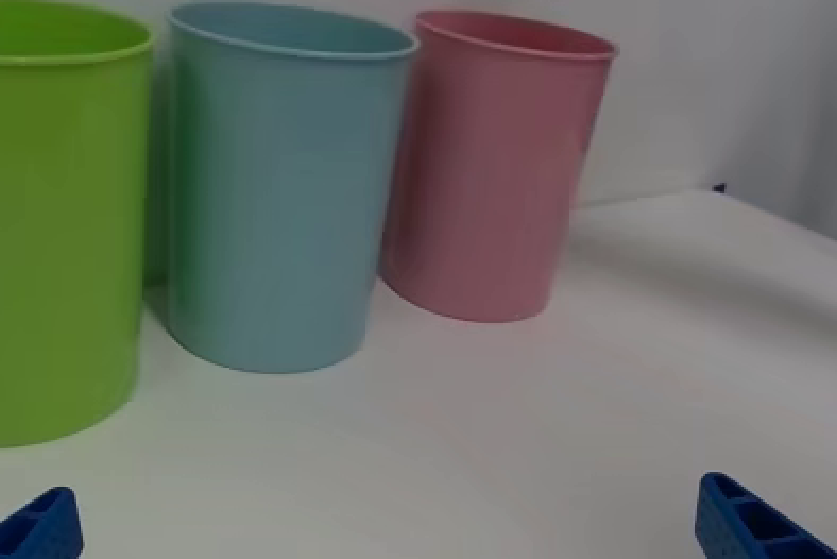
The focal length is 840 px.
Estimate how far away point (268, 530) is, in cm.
41.7
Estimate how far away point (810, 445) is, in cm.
54.4
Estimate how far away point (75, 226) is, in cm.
40.5
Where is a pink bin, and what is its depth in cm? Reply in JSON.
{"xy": [493, 145], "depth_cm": 56.8}
